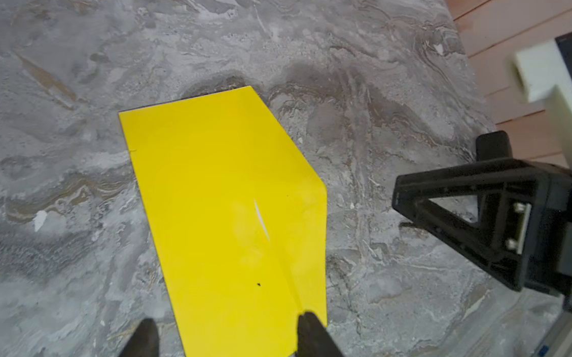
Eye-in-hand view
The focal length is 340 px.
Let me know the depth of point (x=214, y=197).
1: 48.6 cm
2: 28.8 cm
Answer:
2
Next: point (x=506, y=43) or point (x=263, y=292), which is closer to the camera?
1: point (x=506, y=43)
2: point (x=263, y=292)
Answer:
2
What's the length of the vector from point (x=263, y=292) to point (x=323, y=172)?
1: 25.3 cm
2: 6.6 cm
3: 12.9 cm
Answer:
3
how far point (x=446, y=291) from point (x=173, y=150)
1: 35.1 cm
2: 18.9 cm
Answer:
1
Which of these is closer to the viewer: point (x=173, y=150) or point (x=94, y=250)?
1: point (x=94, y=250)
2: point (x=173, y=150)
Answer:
1
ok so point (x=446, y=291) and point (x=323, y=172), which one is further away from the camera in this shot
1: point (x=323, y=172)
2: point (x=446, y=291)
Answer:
2
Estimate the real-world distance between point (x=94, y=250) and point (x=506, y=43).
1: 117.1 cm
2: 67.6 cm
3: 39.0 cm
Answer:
2
